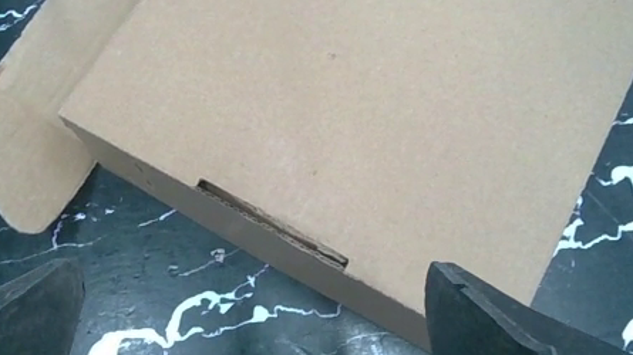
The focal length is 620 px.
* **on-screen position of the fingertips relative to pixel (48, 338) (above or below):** above
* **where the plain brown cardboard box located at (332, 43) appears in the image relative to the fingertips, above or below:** above
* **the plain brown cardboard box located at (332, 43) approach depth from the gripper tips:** 11.3 centimetres
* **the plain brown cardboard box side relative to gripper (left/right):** right
